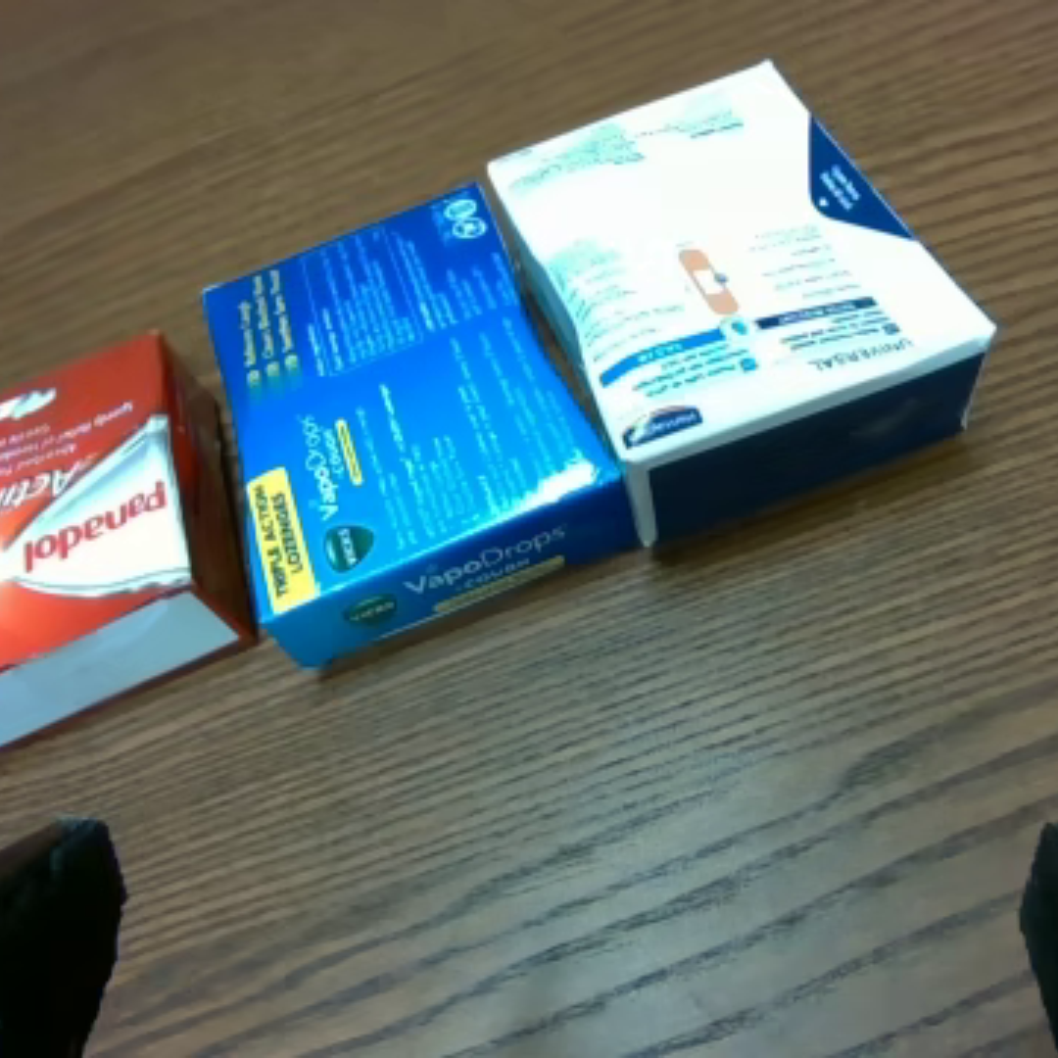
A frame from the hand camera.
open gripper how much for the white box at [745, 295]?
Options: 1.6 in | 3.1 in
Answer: 3.1 in
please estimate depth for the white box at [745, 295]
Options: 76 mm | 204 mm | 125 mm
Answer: 204 mm
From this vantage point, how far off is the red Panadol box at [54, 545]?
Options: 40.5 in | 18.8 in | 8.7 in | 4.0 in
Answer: 8.7 in
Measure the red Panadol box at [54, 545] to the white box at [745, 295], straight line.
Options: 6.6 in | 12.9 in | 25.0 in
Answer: 6.6 in
